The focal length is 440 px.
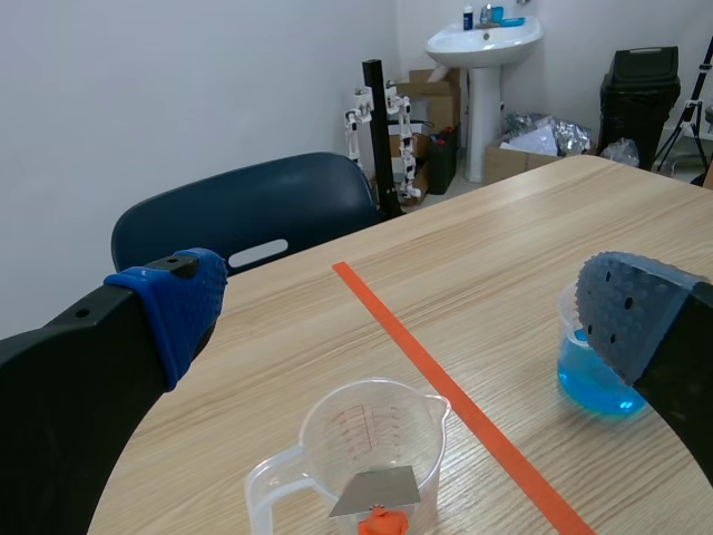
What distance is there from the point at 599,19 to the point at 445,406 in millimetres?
2704

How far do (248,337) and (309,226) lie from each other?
0.32 meters

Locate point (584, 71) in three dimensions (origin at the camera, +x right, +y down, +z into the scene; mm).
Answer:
(1239, -1127, 2400)

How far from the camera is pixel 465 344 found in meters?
0.45

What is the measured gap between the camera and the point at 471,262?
0.56m

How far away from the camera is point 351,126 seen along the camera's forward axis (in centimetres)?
183.7

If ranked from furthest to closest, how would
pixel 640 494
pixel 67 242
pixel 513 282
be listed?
pixel 67 242
pixel 513 282
pixel 640 494

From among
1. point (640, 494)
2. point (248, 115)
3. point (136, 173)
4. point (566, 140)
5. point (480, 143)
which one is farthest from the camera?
point (480, 143)

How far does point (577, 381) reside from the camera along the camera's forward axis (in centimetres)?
35.6

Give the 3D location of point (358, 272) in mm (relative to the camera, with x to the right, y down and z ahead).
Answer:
(-3, -4, 578)

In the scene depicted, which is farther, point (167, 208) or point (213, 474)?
point (167, 208)

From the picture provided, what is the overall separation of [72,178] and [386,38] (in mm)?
1776

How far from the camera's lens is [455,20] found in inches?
91.65

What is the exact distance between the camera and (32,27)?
823 millimetres

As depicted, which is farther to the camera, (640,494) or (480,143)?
(480,143)

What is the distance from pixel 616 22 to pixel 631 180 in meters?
2.14

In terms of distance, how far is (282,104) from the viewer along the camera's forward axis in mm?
1518

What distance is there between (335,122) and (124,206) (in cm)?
107.4

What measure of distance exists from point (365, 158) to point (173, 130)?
1078 millimetres

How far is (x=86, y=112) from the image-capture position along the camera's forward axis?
92.3cm

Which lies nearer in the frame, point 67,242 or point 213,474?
point 213,474

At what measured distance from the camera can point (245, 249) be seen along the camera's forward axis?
0.74m

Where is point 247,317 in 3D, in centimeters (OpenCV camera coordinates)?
(-13.5, 5.0, 52.6)
